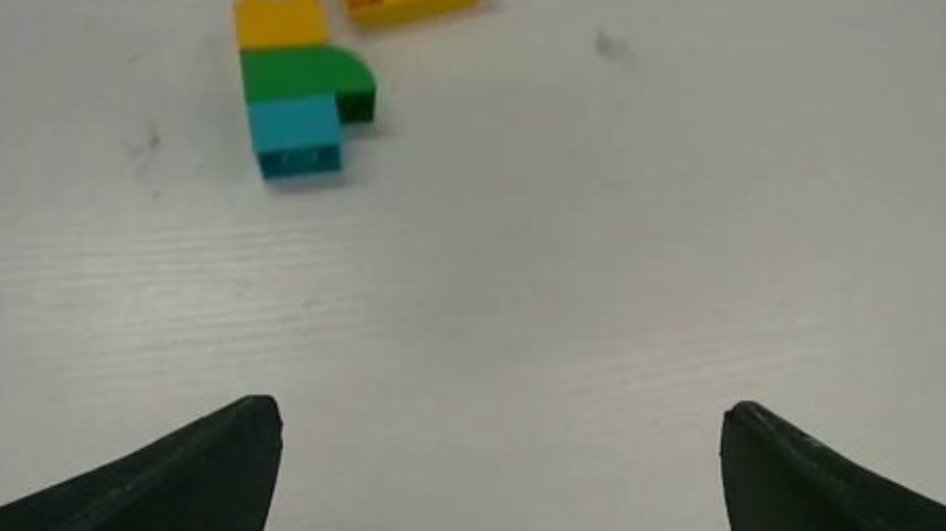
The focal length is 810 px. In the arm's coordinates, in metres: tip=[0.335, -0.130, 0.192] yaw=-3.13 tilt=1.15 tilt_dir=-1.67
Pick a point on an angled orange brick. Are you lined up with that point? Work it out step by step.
Angled orange brick: at (292, 21)
Spot straight below the gripper: (402, 476)
Gap right in the picture ≈ -0.053 m
Gap up in the picture ≈ 0.164 m
Picture right, in the arm's axes = (cos(yaw), sin(yaw)) = (cos(-3.13), sin(-3.13)) = (-1.000, -0.012)
Picture up, in the arm's axes = (-sin(yaw), cos(yaw)) = (0.012, -1.000)
Move = gap right × picture right + gap up × picture up = -0.053 × (-1.000, -0.012) + 0.164 × (0.012, -1.000) = (0.055, -0.163) m
Target = tip + move = (0.335, -0.130) + (0.055, -0.163) = (0.390, -0.293) m
Length of the move = √(0.055² + (-0.163)²) = 0.172 m
Lined up (within 0.02 m)? 0.172 ≥ 0.02, so no
